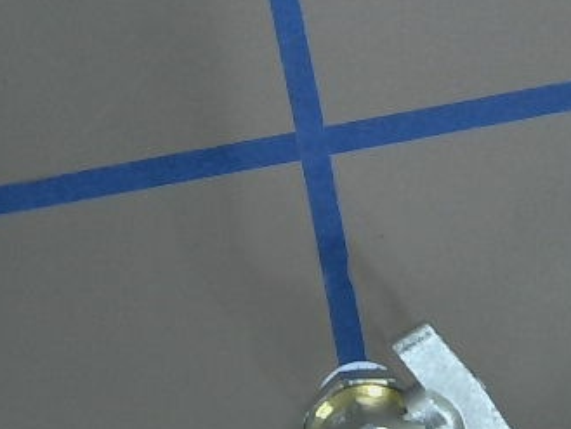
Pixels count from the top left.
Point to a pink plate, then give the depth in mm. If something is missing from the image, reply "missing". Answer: missing
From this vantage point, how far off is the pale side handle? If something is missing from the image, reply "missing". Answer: 225 millimeters
